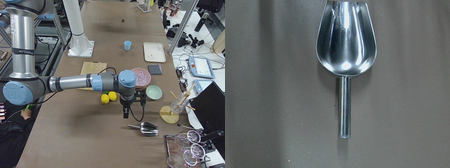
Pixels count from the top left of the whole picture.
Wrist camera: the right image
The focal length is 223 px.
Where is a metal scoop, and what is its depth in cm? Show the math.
Pixel: (345, 45)
Opposite edges: (346, 1), (346, 138)
Size in the image = 138 - 1 = 137 px
True size ≈ 23.1 cm
Distance = focal length * true size / size in the image = 223 * 23.1 / 137 = 37.6 cm
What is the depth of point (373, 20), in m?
0.398
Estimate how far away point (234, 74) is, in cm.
38.2
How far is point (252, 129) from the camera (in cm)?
37.8
